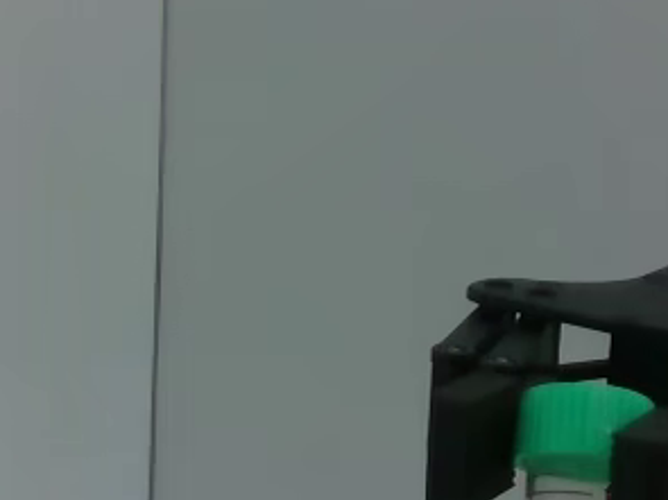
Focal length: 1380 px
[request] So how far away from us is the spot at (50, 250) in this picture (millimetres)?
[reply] about 713 millimetres
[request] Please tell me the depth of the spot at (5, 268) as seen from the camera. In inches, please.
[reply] about 26.3 inches
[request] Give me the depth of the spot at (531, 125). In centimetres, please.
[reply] about 79.2 centimetres
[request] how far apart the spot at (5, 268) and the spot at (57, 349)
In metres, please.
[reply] about 0.077 metres
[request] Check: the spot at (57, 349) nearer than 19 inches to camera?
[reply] no
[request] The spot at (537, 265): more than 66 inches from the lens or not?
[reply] no
